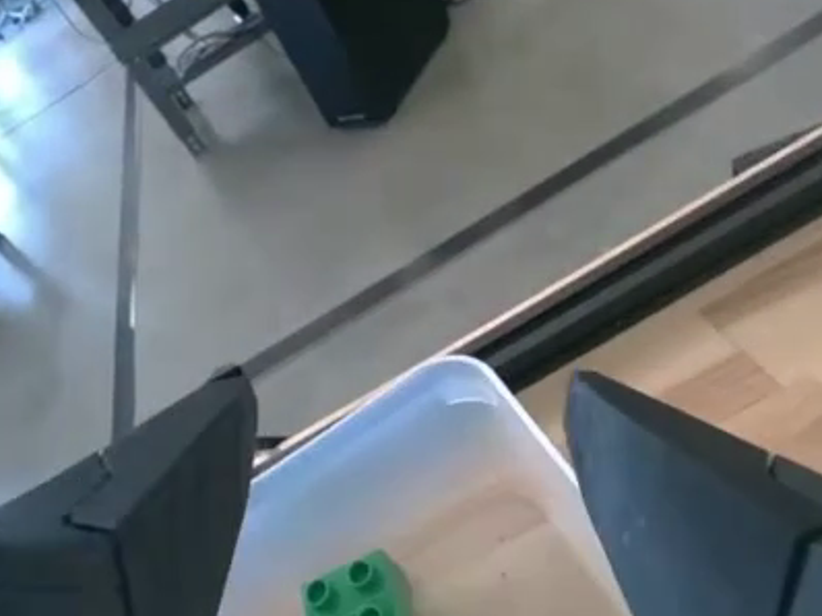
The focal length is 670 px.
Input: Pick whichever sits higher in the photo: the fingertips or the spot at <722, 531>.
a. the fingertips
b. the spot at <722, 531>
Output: a.
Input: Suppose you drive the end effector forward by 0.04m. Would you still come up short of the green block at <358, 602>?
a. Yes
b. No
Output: a.
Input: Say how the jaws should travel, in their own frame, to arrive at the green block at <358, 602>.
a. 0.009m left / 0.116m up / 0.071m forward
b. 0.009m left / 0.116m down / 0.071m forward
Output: b.
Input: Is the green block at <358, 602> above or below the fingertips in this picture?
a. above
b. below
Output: b.
